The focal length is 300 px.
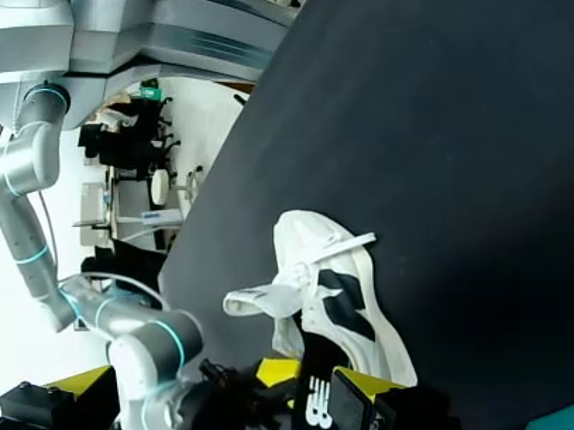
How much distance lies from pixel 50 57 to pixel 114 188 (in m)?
3.224

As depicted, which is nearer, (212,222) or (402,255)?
(402,255)

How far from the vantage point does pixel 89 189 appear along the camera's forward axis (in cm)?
340.6

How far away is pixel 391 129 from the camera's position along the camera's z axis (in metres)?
0.337

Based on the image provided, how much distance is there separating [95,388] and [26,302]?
11.841ft

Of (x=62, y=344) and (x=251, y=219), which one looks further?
(x=62, y=344)

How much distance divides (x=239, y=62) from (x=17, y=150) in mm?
627

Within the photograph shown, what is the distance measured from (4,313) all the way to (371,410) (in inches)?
146.42

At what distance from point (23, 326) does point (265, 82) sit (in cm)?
342.0

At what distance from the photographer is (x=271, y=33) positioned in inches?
30.46

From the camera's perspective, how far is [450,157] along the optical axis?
27.8 centimetres

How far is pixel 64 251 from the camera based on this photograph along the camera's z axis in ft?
9.193

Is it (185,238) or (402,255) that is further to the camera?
(185,238)

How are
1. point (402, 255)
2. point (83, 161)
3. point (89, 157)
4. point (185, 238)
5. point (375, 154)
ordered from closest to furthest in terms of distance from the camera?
1. point (402, 255)
2. point (375, 154)
3. point (185, 238)
4. point (89, 157)
5. point (83, 161)

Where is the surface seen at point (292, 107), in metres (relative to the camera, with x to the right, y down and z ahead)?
(0.015, -0.181, 0.484)

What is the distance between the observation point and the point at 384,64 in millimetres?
339

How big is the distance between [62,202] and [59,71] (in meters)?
3.639

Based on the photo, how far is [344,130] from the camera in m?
0.397

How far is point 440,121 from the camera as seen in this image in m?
0.285

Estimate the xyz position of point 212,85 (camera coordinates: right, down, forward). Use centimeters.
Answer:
(-67.2, -130.6, 270.0)

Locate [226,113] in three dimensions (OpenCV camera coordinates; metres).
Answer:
(-0.482, -0.881, 2.423)

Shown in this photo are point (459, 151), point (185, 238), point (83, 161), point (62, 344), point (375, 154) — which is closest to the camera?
point (459, 151)

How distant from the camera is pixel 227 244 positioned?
649mm
